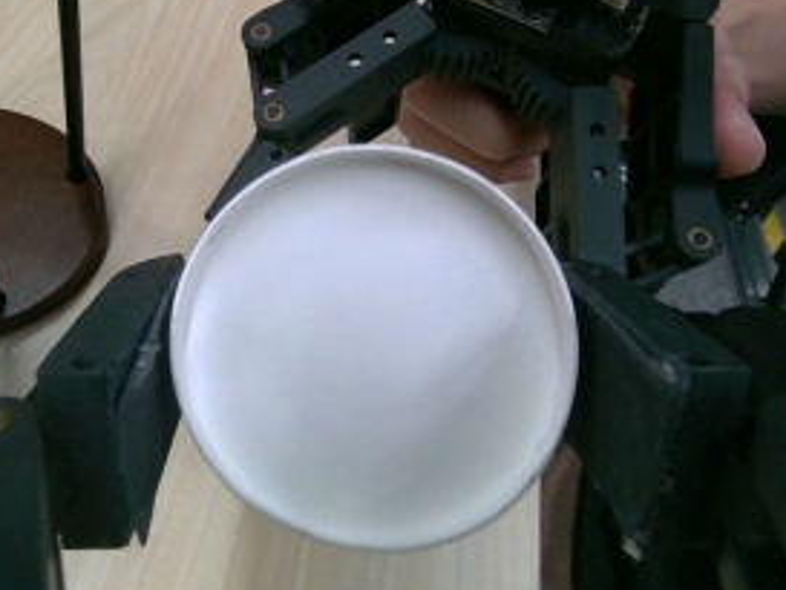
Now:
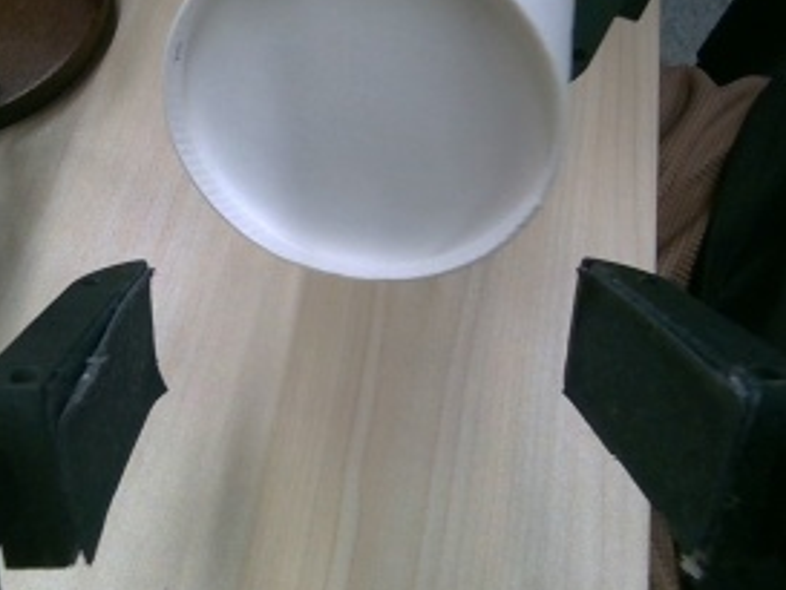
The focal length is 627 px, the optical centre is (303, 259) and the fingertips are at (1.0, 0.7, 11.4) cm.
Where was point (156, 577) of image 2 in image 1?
out of view
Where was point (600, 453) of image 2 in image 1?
out of view
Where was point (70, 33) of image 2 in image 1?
[71, 256]
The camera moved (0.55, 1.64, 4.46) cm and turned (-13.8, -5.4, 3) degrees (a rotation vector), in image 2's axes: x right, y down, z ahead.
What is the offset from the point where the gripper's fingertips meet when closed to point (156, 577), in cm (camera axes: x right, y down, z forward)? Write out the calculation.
In image 1: out of view, so can't triangulate
Depth ≈ 15.5 cm
Right of the camera = (x − centre x) × depth / focal length = (156 − 303) × 15.5 / 627 = -3.6 cm
Down from the camera = (y − centre y) × depth / focal length = (577 − 259) × 15.5 / 627 = 7.9 cm
Offset = (right, down, depth) − fingertips = (-3.6, 7.9, 15.5) − (1.0, 0.7, 11.4) = (-4.6, 7.2, 4.1) cm
Would the fingertips close on that exact spot? no
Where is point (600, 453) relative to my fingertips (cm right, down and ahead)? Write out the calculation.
In image 1: out of view, so can't triangulate
Depth ≈ 17.7 cm
Right of the camera = (x − centre x) × depth / focal length = (600 − 303) × 17.7 / 627 = 8.4 cm
Down from the camera = (y − centre y) × depth / focal length = (453 − 259) × 17.7 / 627 = 5.5 cm
Offset = (right, down, depth) − fingertips = (8.4, 5.5, 17.7) − (1.0, 0.7, 11.4) = (7.4, 4.8, 6.3) cm
Would the fingertips close on that exact spot? no
